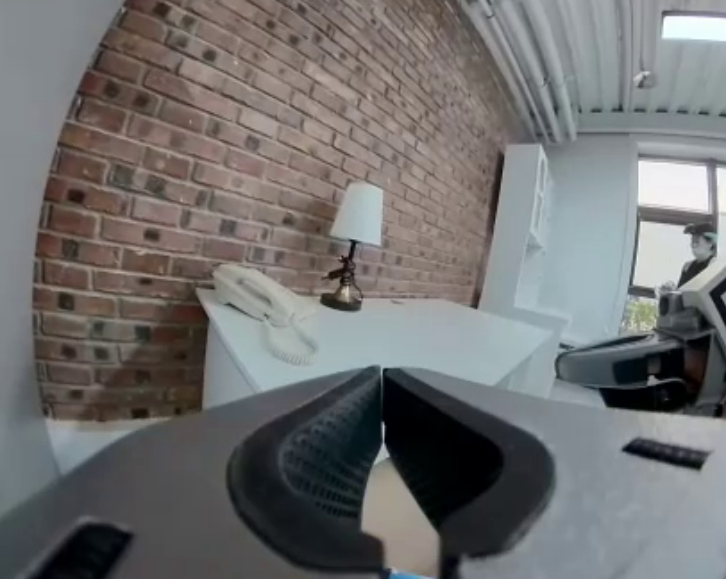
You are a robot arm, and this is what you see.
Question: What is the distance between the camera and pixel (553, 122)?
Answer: Roughly 1.87 metres.

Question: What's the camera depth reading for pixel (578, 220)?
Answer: Roughly 2.20 metres.

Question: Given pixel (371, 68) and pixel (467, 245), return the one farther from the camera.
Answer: Pixel (467, 245).

